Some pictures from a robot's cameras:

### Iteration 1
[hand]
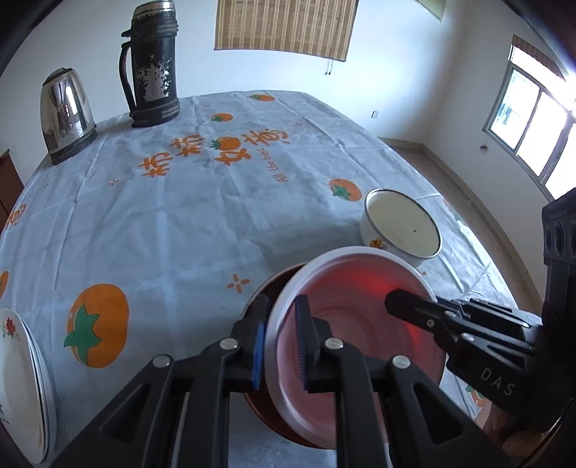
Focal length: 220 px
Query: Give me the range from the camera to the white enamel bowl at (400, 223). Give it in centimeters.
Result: 26.4
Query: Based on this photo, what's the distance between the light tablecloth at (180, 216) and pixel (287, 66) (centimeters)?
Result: 188.2
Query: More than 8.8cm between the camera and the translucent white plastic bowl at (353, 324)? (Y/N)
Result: Y
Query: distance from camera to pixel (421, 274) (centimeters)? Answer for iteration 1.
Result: 23.8
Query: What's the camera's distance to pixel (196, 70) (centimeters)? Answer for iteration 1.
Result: 117.3

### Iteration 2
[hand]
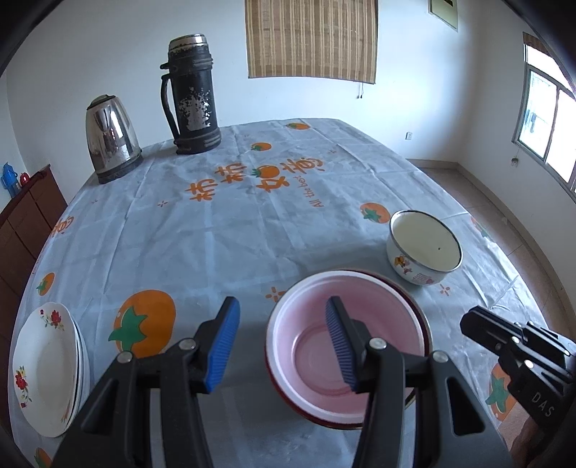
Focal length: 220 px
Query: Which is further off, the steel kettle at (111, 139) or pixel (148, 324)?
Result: steel kettle at (111, 139)

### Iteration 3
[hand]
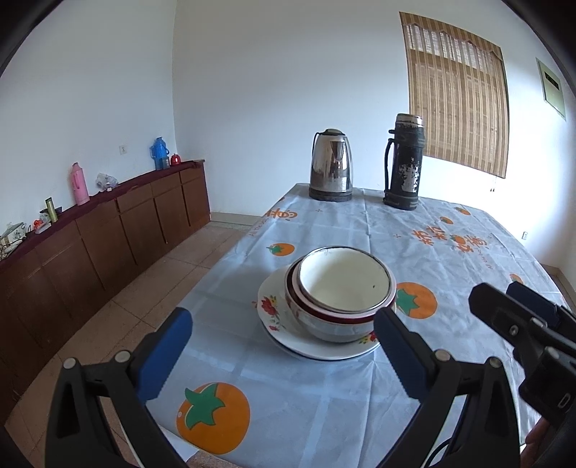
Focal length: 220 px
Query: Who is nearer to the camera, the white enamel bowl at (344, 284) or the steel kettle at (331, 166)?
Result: white enamel bowl
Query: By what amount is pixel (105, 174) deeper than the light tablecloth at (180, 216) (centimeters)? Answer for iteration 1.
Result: 3.7
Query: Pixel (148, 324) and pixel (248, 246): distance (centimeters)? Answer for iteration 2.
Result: 15.8
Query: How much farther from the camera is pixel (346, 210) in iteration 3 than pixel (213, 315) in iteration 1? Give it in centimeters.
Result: 47.9
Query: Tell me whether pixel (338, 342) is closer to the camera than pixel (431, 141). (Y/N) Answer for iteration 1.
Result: Y
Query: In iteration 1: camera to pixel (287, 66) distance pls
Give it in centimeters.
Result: 139.6
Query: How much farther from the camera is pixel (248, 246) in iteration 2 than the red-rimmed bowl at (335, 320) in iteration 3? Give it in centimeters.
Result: 9.0
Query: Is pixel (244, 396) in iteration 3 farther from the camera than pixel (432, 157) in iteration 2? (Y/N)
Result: N
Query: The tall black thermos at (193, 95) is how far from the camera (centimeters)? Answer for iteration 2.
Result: 40.8
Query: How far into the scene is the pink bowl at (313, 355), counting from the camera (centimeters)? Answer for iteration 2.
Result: 16.8
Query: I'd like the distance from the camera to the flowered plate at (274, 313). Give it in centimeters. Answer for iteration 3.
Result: 25.9
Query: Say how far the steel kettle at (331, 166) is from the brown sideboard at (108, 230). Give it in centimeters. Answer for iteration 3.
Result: 167.6
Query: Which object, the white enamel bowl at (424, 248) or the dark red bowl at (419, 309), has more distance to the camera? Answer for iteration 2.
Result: white enamel bowl
